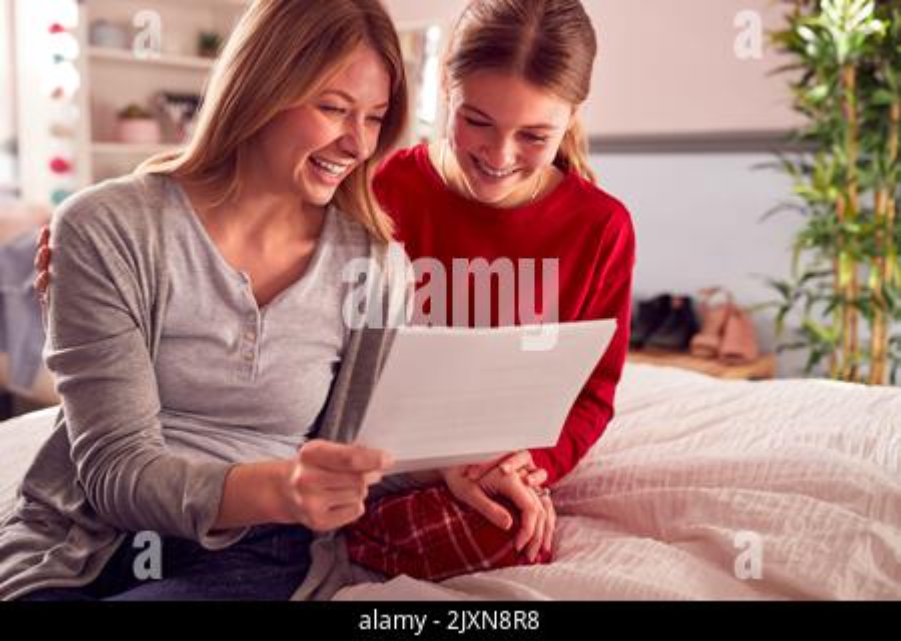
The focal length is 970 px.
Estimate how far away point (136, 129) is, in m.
3.742
